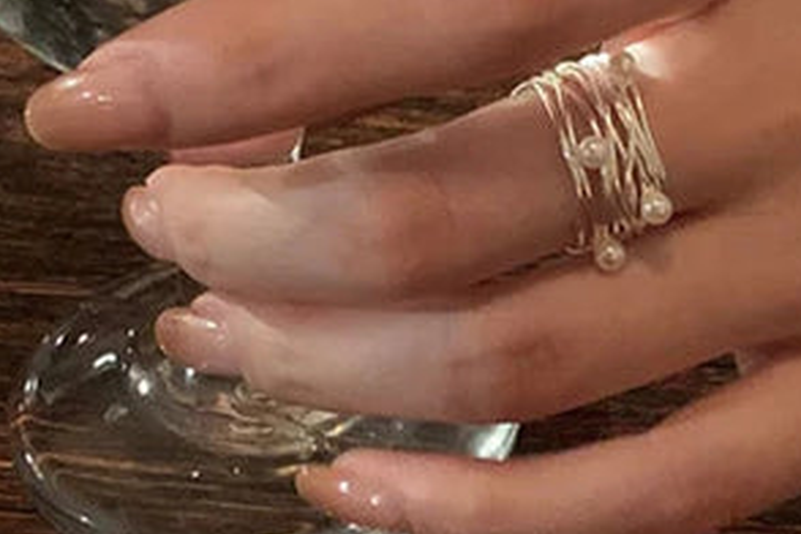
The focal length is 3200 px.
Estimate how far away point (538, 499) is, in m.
0.304
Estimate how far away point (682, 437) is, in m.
0.309
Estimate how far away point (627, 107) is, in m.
0.306
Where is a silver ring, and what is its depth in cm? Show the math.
Pixel: (606, 153)
Edges: (581, 58), (625, 262)
Size in the image = √((625 − 581)² + (262 − 58)²) = 209 px
Physical size ≈ 2.0 cm
Depth = focal length × physical size ÷ size in the image = 3200 × 2.0 ÷ 209 = 30.6 cm
